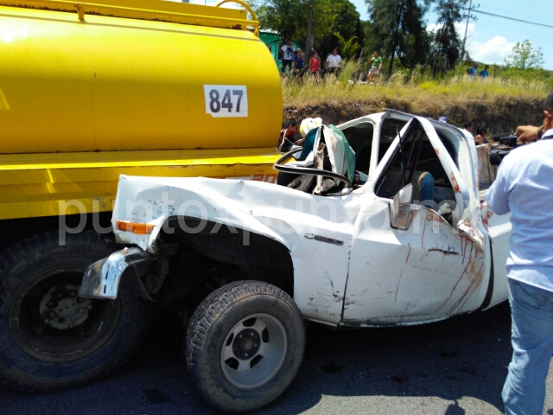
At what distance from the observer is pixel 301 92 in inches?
446

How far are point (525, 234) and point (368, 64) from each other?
60.3 ft

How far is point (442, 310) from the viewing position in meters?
3.75

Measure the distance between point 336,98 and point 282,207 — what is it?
30.2ft

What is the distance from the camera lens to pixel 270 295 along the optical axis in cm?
308

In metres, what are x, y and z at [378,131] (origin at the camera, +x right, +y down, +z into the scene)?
(0.79, -0.59, 3.70)

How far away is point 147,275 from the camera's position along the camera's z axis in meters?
3.38

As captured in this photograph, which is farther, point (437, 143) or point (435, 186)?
point (435, 186)

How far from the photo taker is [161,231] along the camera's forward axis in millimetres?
3107

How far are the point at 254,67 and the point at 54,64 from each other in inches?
62.9

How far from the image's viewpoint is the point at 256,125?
4.12 meters

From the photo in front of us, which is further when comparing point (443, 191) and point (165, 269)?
point (443, 191)

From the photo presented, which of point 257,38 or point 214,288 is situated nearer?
point 214,288

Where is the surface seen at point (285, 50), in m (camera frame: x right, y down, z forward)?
(0.27, -4.72, 14.33)

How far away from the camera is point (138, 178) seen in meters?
3.01

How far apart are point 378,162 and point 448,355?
178cm

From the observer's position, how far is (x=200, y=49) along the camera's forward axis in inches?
156

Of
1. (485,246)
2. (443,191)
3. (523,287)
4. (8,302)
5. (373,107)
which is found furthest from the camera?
(373,107)

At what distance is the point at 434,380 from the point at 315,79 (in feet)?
32.8

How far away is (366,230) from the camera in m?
3.27

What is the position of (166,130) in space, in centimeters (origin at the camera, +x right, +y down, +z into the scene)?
(-86, -60, 372)

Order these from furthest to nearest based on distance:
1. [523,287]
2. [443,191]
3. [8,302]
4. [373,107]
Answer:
[373,107] > [443,191] > [8,302] > [523,287]

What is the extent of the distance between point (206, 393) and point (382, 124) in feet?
7.96
